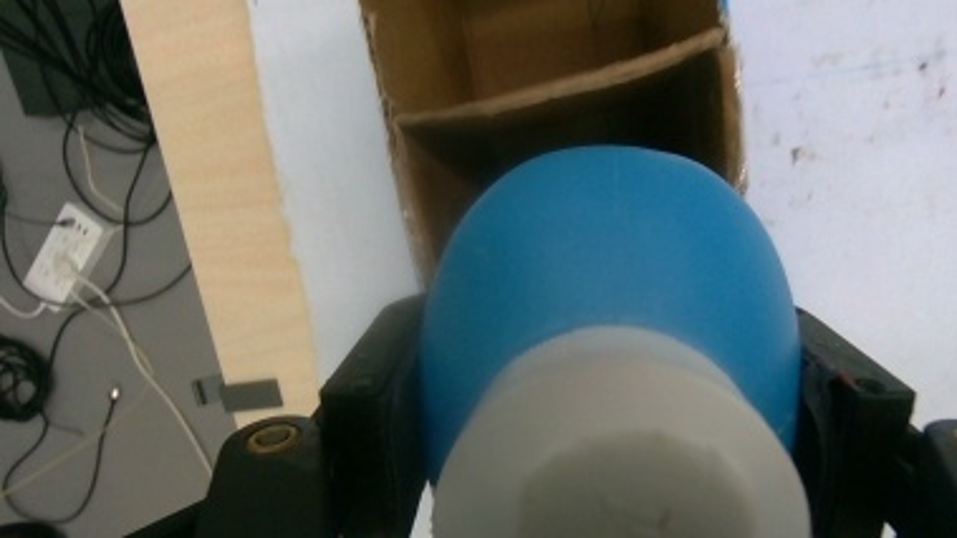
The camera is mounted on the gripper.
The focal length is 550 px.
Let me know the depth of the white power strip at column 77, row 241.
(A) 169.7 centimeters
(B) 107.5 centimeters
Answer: B
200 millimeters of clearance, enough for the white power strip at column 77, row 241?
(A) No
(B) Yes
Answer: B
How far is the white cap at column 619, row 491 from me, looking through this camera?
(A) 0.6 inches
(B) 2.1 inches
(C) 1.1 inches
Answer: B
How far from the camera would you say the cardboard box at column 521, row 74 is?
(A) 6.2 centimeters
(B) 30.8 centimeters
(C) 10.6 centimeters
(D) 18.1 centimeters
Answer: B
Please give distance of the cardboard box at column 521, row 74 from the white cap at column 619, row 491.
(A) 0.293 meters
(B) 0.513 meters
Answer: A
